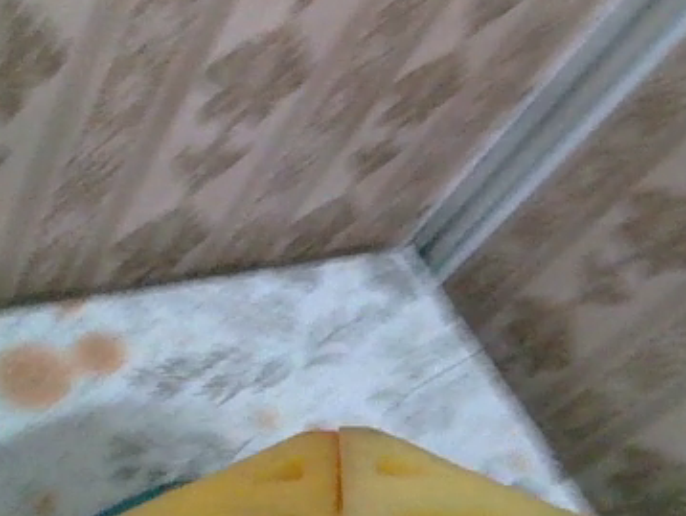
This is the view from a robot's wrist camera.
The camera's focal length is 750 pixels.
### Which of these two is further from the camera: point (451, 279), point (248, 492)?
point (451, 279)

